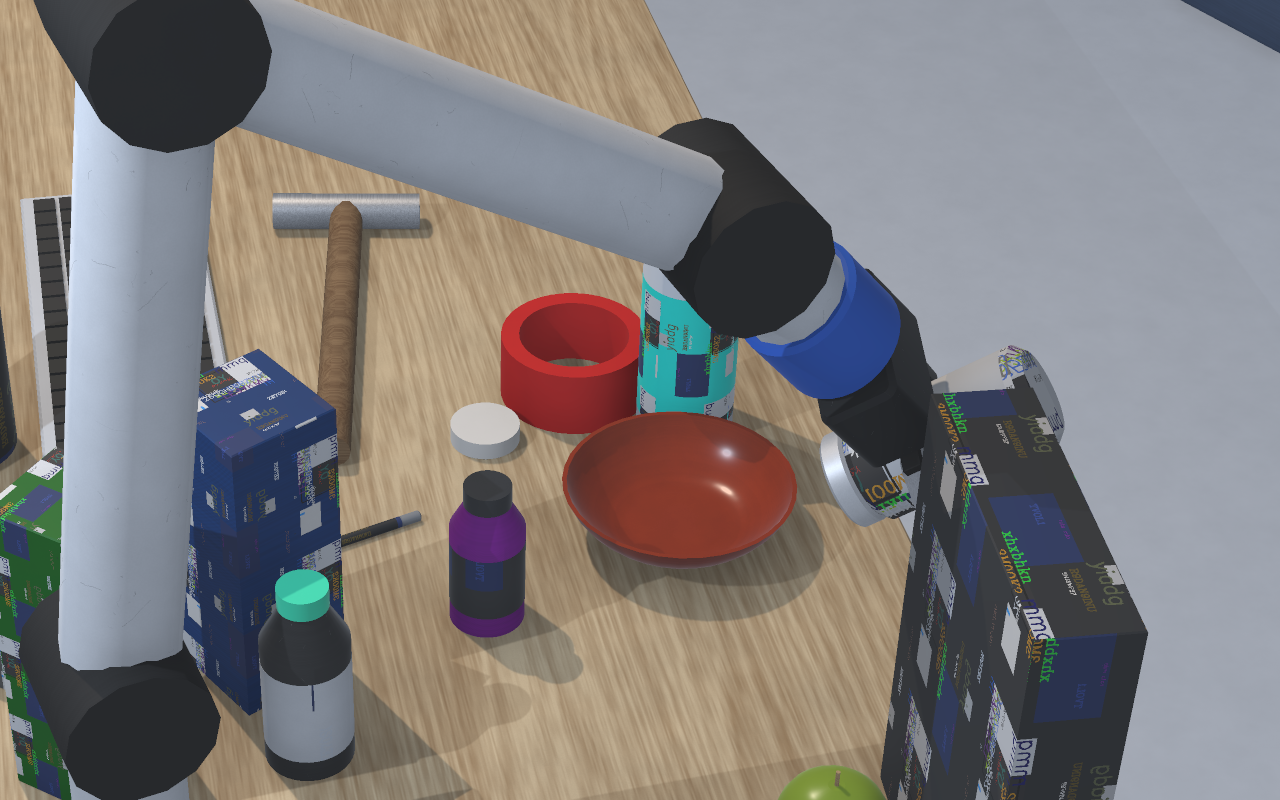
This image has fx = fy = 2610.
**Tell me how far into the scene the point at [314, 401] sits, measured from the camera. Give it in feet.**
roughly 4.8 feet

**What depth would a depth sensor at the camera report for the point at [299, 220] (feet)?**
roughly 6.4 feet

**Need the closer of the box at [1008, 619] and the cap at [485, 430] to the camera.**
the box

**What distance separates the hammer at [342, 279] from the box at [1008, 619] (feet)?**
roughly 2.5 feet

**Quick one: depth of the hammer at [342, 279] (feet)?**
roughly 6.2 feet

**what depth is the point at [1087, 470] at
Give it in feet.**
roughly 9.7 feet

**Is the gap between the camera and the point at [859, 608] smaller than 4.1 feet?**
no

